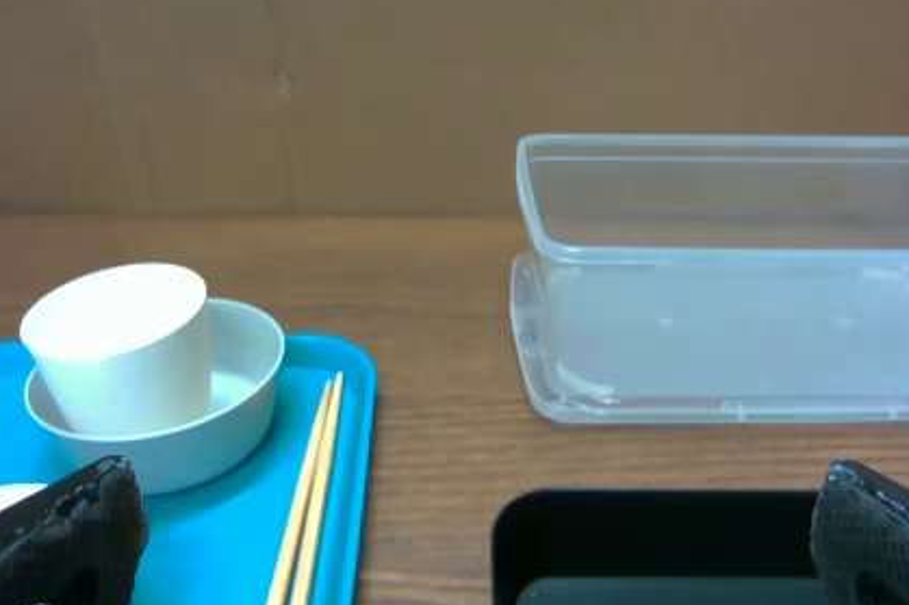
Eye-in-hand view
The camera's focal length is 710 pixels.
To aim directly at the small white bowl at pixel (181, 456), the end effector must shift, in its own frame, down.
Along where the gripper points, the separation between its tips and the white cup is 197 millimetres.
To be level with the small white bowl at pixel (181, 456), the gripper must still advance 177 millimetres.
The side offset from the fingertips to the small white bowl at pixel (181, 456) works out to 136 millimetres left.
